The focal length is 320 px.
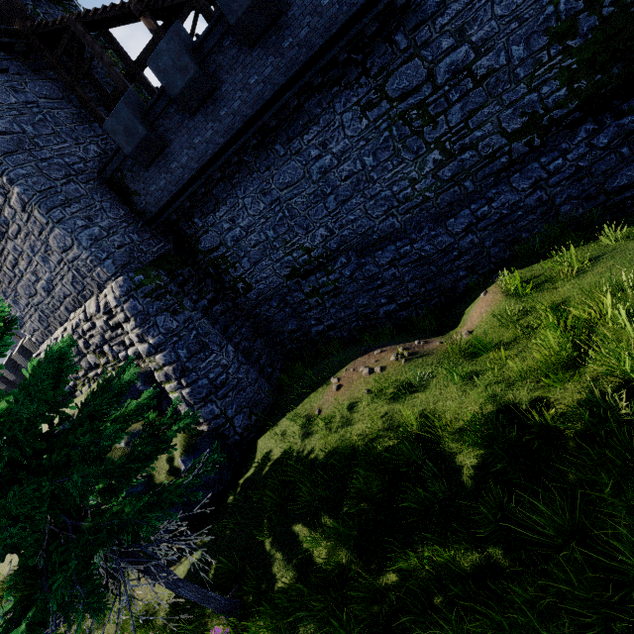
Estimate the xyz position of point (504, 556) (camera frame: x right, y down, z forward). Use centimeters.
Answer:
(292, 372, 493)

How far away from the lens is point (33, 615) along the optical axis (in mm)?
5180

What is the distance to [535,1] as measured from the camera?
338 inches

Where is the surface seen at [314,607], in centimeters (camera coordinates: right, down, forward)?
(-5, 577, 629)

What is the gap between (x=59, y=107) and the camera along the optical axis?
13094 millimetres

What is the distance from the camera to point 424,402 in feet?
26.4

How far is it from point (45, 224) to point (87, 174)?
108 inches

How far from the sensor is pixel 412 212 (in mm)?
12266

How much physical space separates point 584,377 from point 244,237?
12.6 m

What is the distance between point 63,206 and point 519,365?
15.5 metres

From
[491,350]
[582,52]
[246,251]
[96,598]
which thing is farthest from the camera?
[246,251]

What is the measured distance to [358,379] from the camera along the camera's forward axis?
10398mm

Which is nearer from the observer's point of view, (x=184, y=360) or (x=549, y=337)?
(x=549, y=337)

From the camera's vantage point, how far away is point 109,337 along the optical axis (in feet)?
45.1

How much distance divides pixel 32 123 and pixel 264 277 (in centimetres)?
1039

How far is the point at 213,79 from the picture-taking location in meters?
10.6

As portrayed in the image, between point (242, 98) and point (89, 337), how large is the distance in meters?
11.9

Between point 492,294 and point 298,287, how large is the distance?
26.9ft

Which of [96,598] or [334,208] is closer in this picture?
[96,598]

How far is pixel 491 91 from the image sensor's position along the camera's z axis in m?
9.80

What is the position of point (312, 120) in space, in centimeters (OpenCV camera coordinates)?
(-16, -692, 1115)

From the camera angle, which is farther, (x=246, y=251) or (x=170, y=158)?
(x=246, y=251)

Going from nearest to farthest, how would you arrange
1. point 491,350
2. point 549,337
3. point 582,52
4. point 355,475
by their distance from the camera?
point 549,337 < point 355,475 < point 491,350 < point 582,52
